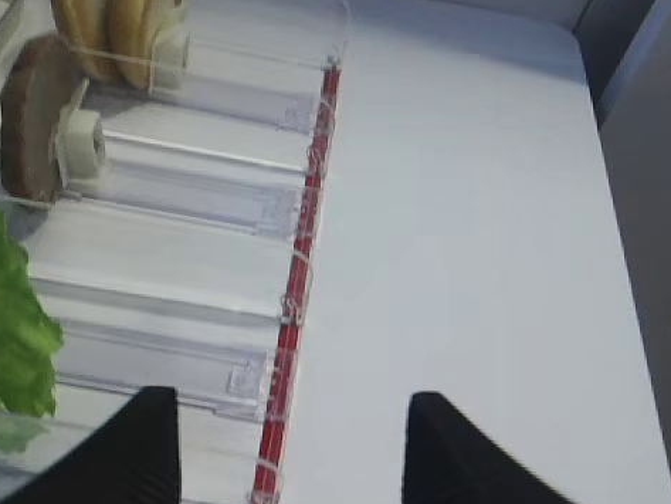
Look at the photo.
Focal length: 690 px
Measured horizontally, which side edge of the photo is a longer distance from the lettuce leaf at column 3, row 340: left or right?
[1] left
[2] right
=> 2
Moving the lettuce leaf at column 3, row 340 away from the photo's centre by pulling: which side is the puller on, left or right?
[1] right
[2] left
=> 2
